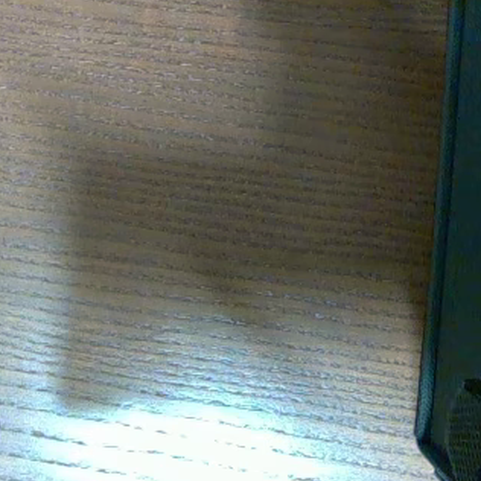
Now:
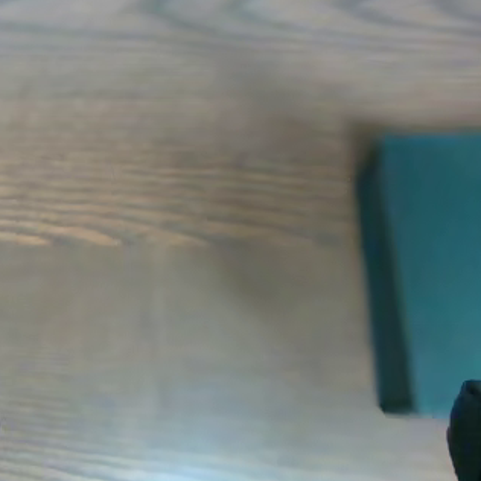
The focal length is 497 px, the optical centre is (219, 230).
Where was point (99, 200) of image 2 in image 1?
out of view
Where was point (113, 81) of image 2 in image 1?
out of view
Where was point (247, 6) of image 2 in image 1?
out of view
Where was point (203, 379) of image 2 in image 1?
[35, 332]
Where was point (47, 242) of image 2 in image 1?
out of view
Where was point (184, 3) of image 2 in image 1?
out of view
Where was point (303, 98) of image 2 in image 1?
out of view
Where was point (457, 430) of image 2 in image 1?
on the gripper
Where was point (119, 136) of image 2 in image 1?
out of view
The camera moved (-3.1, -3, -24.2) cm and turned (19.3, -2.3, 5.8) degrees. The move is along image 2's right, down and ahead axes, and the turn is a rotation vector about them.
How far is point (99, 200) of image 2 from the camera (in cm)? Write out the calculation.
Same point in image 1: out of view, so can't triangulate
Depth by eye ≈ 42.4 cm
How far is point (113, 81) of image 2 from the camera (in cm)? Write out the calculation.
Same point in image 1: out of view, so can't triangulate
Depth by eye ≈ 46.5 cm
